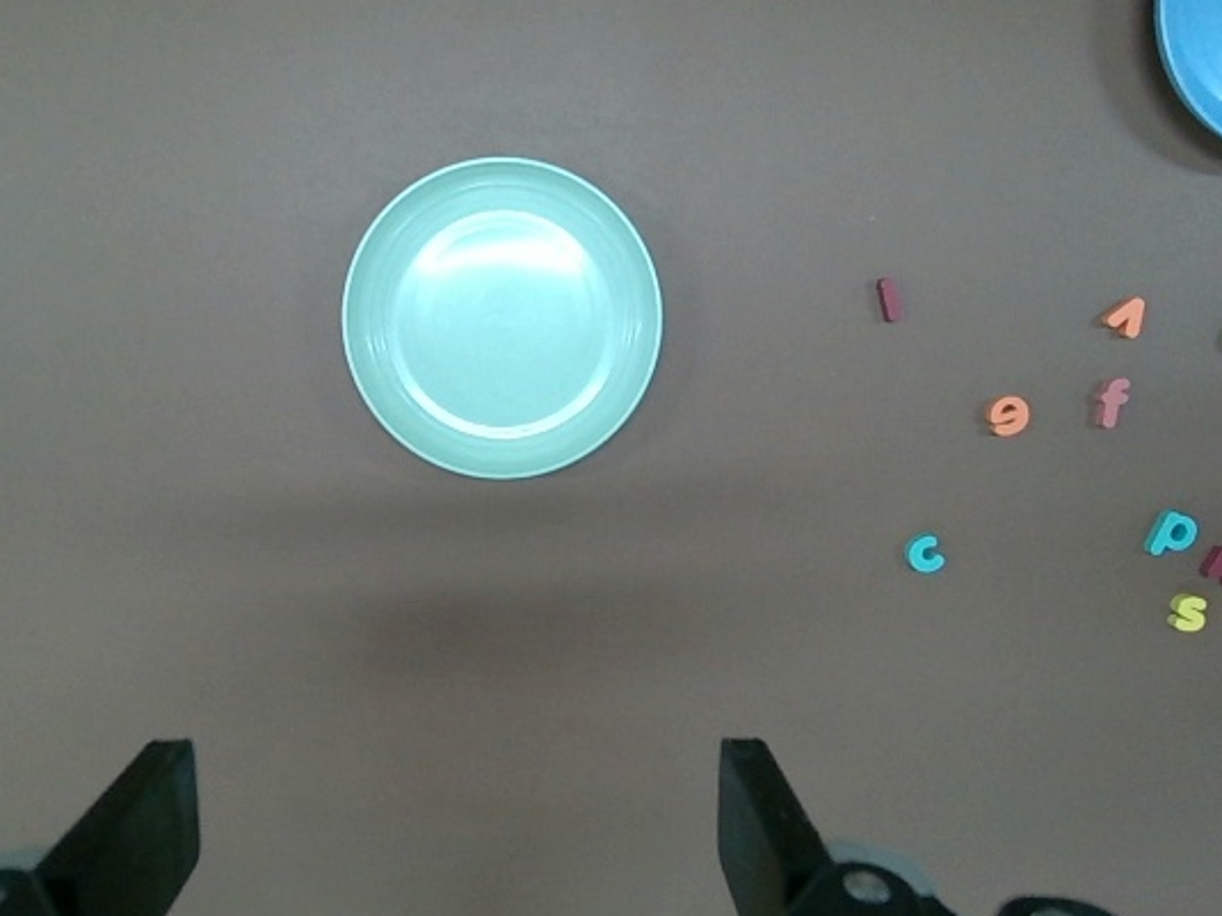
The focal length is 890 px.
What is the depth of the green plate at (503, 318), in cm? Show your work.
Real span ≈ 19.8 cm
Edge pixels: (502, 158), (502, 478)
Apparent span = 478 − 158 = 320 px
Distance = focal length × real span ÷ apparent span = 890 × 19.8 ÷ 320 = 55.1 cm
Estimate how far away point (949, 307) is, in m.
0.573
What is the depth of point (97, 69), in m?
0.551
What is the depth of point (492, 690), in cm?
60.3
